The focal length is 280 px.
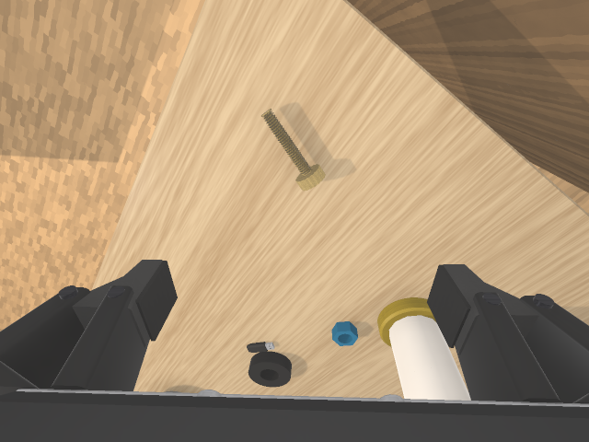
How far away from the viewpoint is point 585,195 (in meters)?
1.150

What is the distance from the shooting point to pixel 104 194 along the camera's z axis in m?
1.307

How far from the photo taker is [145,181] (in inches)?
12.58

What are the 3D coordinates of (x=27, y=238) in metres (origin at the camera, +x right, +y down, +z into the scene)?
(-1.388, 0.088, 1.475)

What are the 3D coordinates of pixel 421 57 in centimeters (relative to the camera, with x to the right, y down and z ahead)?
(32.0, -41.0, 71.2)

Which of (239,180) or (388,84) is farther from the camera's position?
(239,180)

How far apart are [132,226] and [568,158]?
810 mm

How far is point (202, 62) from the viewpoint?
254 mm

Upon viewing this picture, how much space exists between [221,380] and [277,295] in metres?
0.249

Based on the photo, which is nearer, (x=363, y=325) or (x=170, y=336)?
(x=363, y=325)

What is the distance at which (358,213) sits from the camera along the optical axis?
32.1cm

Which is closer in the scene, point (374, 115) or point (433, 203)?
point (374, 115)

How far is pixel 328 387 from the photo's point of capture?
1.655 ft

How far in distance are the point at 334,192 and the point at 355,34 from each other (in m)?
0.145

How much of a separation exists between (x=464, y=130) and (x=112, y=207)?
147.9 cm

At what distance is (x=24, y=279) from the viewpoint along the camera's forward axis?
5.377 ft

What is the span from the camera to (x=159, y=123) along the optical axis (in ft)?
0.934
